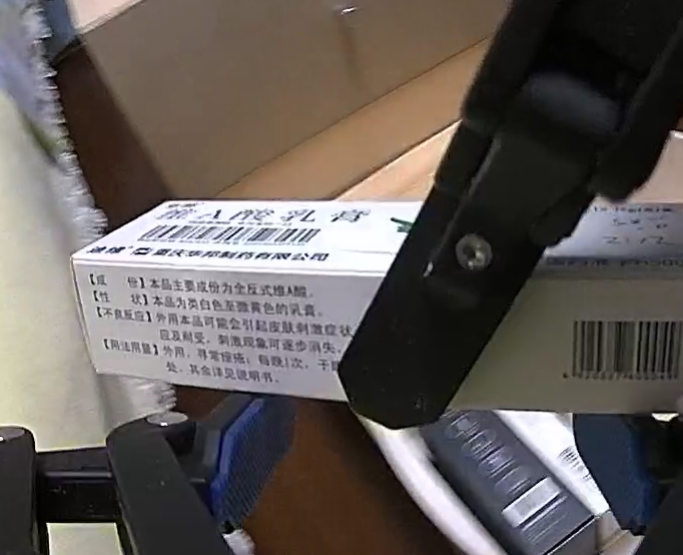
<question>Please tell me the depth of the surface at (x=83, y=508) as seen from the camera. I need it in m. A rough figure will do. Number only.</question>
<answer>0.10</answer>
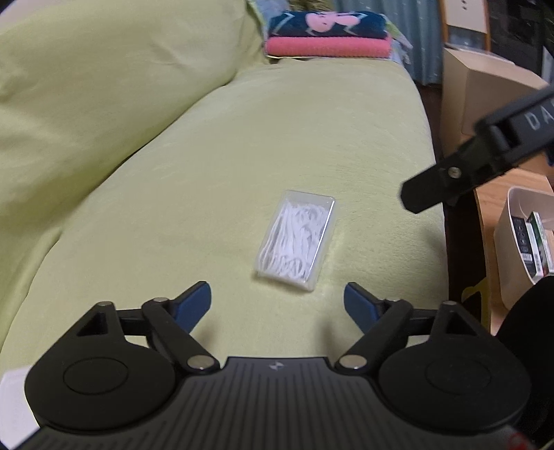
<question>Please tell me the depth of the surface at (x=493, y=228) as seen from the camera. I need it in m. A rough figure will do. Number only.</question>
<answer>0.43</answer>
